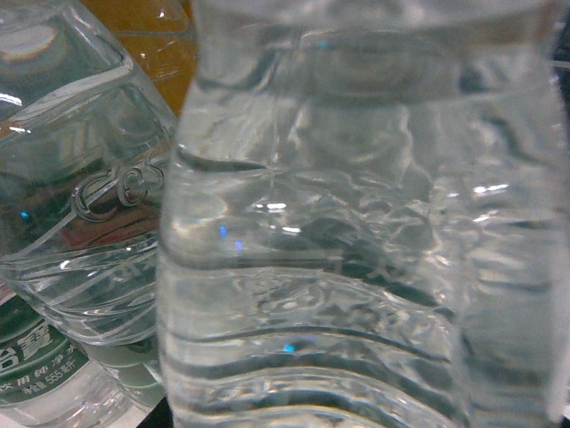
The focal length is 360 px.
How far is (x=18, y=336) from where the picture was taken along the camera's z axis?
12.6cm

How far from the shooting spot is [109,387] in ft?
0.58

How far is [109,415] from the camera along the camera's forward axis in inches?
7.40

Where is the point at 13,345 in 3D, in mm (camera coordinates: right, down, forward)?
(-100, 45, 128)

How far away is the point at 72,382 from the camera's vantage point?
0.516ft

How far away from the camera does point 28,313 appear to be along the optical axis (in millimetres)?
124

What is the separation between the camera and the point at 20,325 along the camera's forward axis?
0.12 meters

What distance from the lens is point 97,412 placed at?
0.599 feet

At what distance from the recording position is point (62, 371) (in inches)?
5.89

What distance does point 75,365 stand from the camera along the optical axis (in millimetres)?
152
